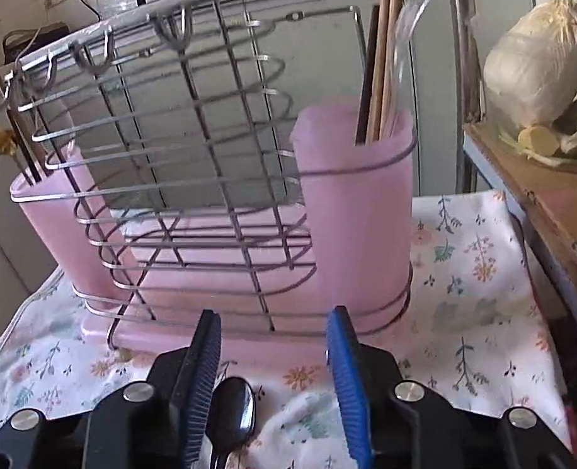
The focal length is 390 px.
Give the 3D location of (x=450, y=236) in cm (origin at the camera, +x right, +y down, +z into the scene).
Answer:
(15.0, 0.2, 33.9)

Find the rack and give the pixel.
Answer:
[209,157]

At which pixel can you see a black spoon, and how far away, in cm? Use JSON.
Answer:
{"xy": [234, 412], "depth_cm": 23.5}

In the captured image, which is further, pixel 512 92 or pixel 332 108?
pixel 512 92

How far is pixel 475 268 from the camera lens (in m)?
0.298

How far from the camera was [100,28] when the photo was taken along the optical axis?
2.821 ft

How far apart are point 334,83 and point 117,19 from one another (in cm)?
62.1

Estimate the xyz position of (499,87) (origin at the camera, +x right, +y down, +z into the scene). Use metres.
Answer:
(0.240, -0.162, 0.369)

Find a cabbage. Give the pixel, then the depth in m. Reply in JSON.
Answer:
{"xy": [546, 62], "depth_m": 0.318}

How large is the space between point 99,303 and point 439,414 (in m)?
0.293

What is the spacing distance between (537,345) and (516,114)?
0.279 metres

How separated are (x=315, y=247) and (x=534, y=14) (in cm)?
41.8

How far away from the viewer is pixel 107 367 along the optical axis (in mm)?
299

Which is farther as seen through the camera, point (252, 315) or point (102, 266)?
point (102, 266)

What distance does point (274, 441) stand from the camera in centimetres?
22.3

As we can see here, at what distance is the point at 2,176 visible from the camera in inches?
36.01

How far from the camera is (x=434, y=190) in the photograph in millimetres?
1121

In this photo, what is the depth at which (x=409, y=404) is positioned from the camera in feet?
0.237

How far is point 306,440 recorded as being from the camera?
22.0cm

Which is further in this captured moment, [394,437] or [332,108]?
[332,108]
